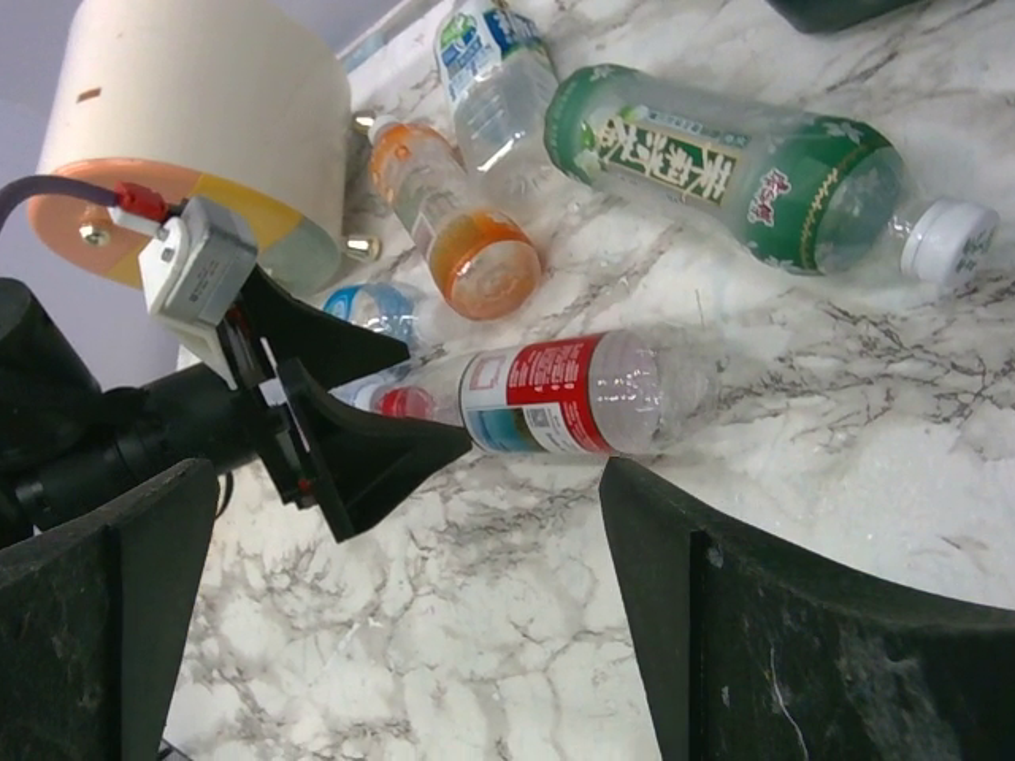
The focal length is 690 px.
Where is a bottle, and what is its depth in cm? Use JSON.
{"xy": [798, 178], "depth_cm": 26.7}
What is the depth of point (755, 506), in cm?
32.0
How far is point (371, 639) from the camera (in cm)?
51.3
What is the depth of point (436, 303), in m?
0.526
